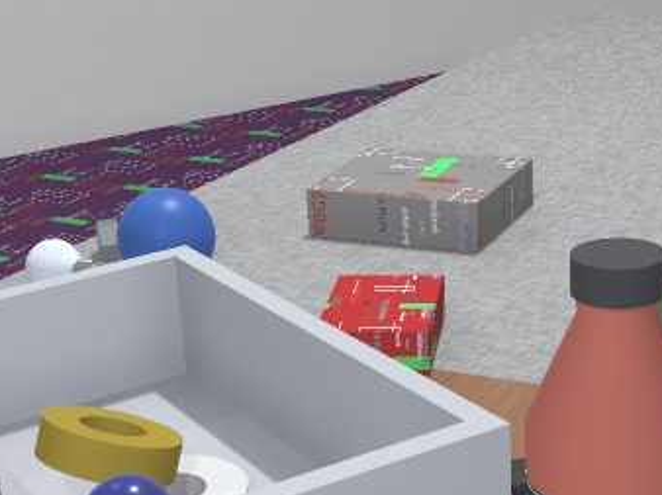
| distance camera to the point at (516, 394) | 85.6cm |
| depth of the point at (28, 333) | 84.0cm |
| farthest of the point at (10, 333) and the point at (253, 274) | The point at (253, 274) |
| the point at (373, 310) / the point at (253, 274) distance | 17.1cm |
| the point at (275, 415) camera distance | 81.1cm |
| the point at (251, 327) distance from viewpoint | 81.2cm |
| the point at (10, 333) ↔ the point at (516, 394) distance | 27.6cm |
